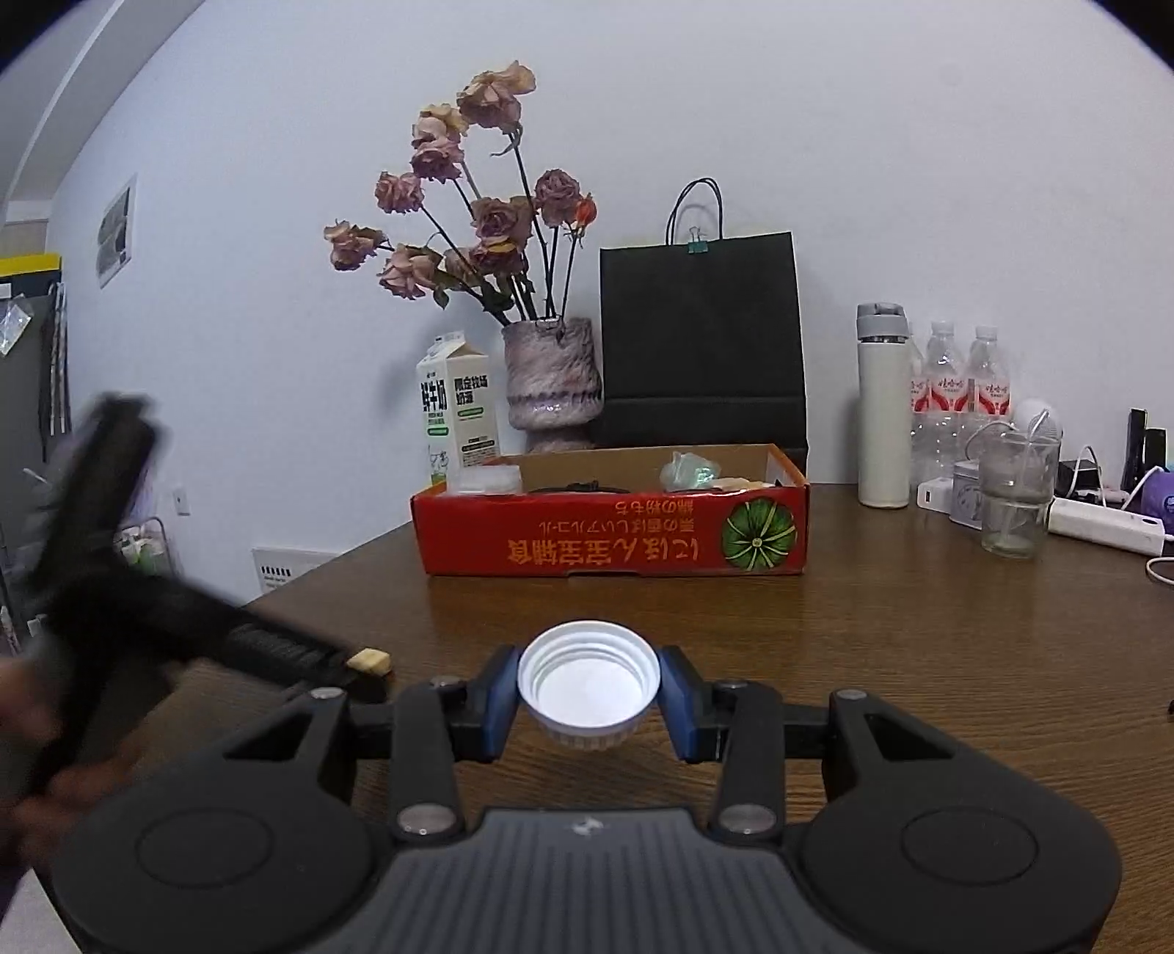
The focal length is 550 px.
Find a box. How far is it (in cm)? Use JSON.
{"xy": [646, 531], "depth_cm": 40.5}
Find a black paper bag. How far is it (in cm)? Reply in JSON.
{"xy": [703, 346], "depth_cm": 61.6}
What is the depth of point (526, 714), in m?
0.238
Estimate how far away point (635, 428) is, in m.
0.670
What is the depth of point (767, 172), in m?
0.605
